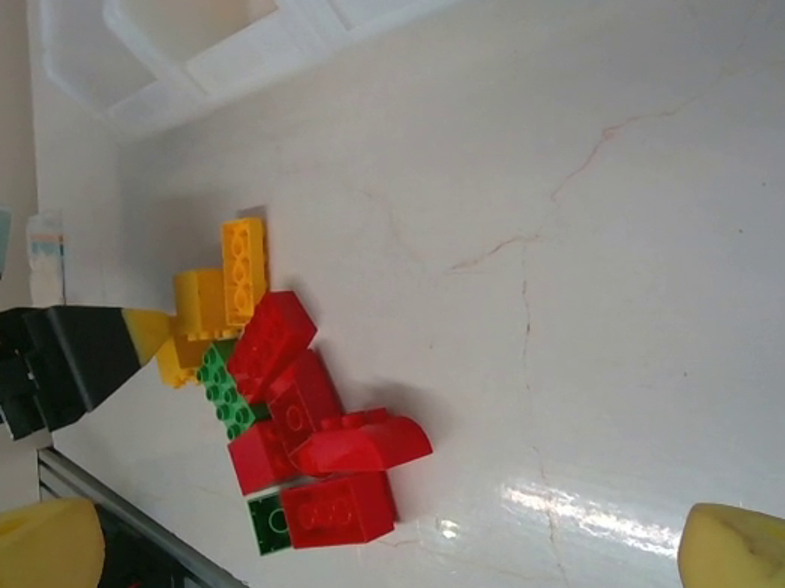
Of the gripper's right or left sides in the wrist camera view, which one lacks the yellow plastic brick @ (243, 236)? Answer in JSON.
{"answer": "right"}
Of the two upright gridlines in a rule-of-thirds overlay, which one, right or left, is closer to the green lego @ (267, 513)? Answer in JSON.
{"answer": "left"}
